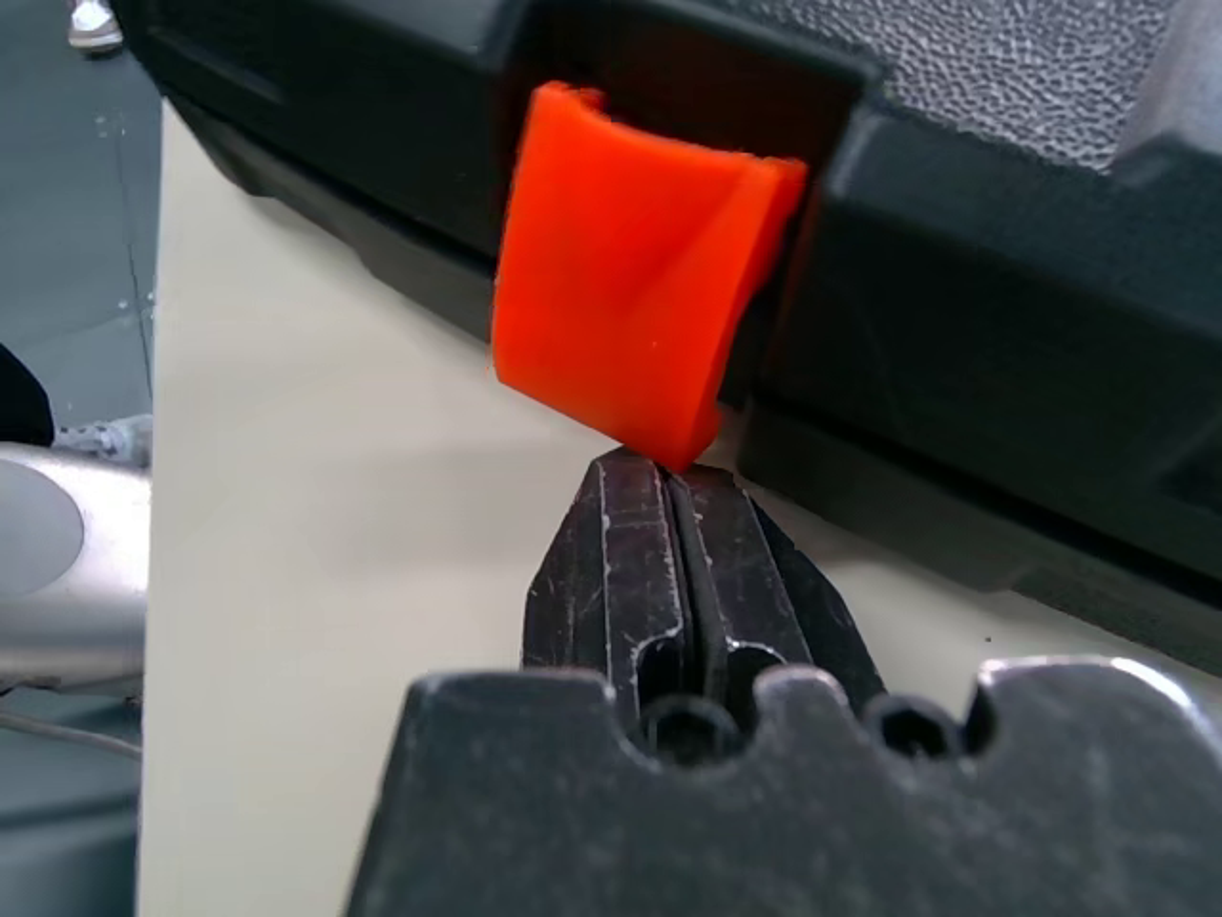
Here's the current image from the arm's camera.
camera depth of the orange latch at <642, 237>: 2.9in
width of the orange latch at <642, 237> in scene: 1.0in
